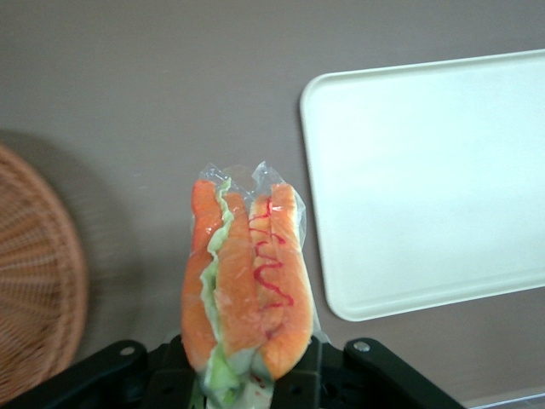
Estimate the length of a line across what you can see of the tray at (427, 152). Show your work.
True span ≈ 27.2 cm
Opposite edges: (420, 64), (447, 304)
Apparent span = √((447 - 420)² + (304 - 64)²) = 242 px
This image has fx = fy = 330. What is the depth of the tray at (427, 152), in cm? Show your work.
Distance from the camera = focal length · true span / apparent span = 330 · 27.2 / 242 = 37.1 cm
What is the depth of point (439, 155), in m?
0.37
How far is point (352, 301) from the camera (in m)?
0.37
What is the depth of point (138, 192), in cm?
33.9
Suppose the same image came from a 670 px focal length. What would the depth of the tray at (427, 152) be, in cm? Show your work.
Distance from the camera = focal length · true span / apparent span = 670 · 27.2 / 242 = 75.3 cm
